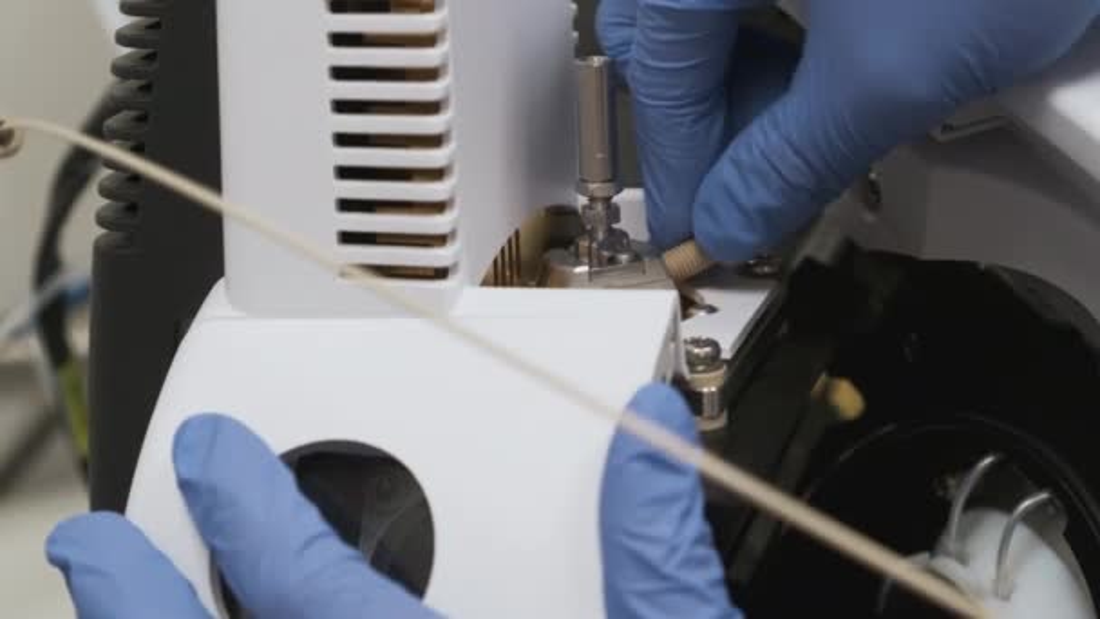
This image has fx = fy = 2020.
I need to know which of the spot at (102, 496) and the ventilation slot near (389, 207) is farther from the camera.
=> the spot at (102, 496)
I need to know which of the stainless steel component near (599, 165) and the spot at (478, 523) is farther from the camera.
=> the stainless steel component near (599, 165)
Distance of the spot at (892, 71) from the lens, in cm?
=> 41.6 cm
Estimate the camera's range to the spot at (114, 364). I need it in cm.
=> 49.4 cm
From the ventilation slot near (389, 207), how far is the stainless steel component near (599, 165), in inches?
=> 2.9 in
